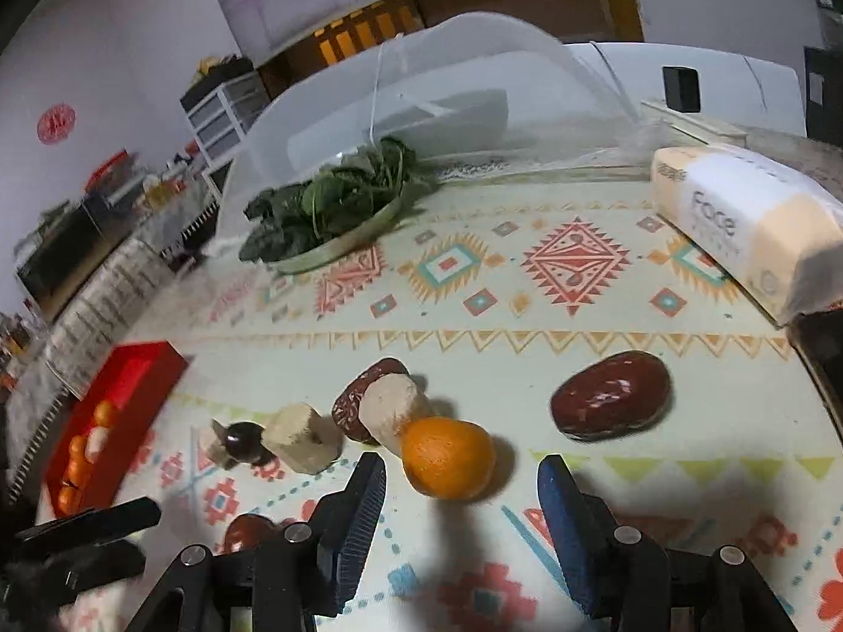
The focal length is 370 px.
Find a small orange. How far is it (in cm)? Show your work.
Location: (446, 456)
Endpoints: (402, 455), (495, 460)
Apparent size = √((495 − 402)² + (460 − 455)²) = 93 px
Actual size ≈ 3.5 cm
Distance = focal length × actual size / apparent size = 370 × 3.5 / 93 = 13.9 cm
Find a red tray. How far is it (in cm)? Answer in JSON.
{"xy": [151, 377], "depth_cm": 26.1}
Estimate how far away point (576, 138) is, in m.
0.288
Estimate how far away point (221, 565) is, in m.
0.064
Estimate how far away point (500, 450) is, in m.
0.158
